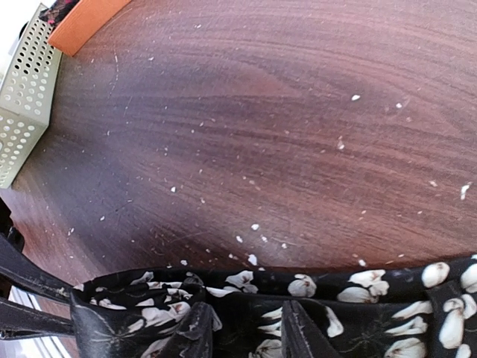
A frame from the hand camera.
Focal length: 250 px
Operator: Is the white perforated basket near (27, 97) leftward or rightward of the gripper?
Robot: That's left.
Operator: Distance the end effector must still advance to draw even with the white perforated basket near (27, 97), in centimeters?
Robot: 18.5cm or so.
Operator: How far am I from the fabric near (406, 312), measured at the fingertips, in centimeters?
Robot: About 6.4cm from the fabric near (406, 312).
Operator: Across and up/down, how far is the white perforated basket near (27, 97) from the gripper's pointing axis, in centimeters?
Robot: Move 27.1cm to the left and 9.0cm up.
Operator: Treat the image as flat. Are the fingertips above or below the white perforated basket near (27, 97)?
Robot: The fingertips appear below the white perforated basket near (27, 97) in the image.
